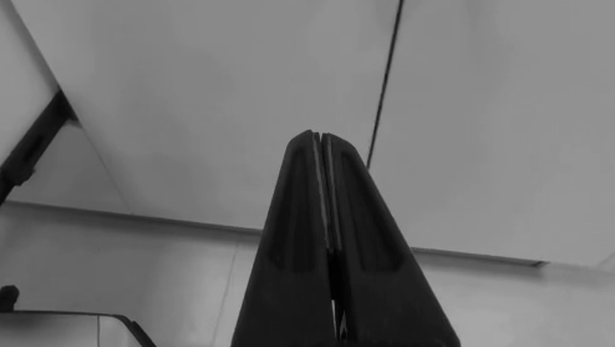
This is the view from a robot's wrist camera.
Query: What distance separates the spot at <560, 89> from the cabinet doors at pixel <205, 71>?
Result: Around 35.7 centimeters
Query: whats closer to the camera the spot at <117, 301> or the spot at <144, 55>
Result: The spot at <144, 55>
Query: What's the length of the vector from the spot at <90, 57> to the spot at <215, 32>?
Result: Around 15.2 centimeters
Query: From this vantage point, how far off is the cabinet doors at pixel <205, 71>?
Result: Around 42.6 centimeters
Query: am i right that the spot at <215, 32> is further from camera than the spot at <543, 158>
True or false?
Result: False
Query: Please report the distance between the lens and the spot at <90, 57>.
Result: Around 42.3 centimeters
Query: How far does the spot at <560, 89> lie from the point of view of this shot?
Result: Around 40.0 centimeters
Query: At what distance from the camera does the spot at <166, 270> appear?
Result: Around 72.0 centimeters
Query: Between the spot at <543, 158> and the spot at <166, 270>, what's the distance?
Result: Around 60.9 centimeters
